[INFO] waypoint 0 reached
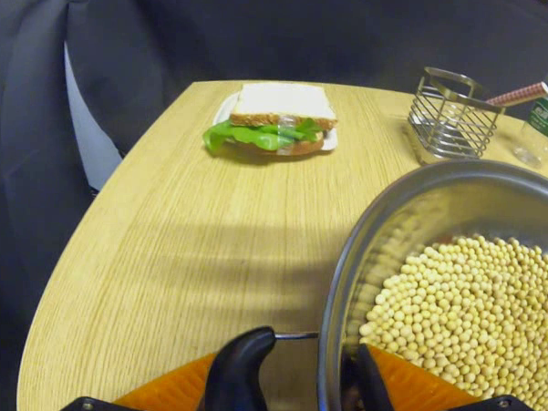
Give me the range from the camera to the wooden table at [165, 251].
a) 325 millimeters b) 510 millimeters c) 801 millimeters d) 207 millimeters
d

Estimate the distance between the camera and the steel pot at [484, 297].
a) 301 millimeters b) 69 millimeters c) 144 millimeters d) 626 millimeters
c

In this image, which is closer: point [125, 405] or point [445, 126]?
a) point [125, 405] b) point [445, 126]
a

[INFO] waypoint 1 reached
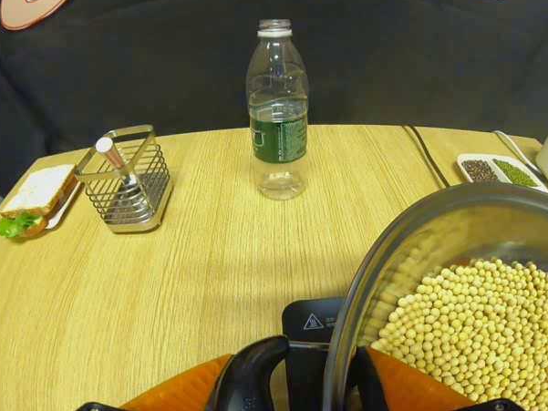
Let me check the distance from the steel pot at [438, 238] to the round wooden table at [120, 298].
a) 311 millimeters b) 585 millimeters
a

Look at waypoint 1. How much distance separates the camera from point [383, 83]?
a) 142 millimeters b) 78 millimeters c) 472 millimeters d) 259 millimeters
c

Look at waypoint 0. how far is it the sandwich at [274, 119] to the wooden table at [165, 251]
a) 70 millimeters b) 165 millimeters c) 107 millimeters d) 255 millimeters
b

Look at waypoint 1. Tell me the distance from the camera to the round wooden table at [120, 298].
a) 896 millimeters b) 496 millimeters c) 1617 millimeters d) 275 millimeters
d

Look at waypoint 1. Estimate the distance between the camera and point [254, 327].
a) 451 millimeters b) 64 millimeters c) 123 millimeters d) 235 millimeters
d

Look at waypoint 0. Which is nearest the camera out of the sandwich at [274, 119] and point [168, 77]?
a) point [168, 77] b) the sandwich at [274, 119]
b

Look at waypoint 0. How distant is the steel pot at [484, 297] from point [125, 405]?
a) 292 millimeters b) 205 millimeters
b

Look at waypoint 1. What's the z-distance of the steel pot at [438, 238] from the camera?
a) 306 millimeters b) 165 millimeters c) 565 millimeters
b

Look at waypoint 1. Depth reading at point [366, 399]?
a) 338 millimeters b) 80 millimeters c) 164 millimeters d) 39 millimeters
b

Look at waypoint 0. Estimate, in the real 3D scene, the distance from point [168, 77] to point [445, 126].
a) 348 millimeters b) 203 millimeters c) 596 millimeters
c

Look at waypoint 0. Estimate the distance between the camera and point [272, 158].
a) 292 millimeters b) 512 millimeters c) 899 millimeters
a

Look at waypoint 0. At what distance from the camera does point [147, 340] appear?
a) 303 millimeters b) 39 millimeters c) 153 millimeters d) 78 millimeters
c

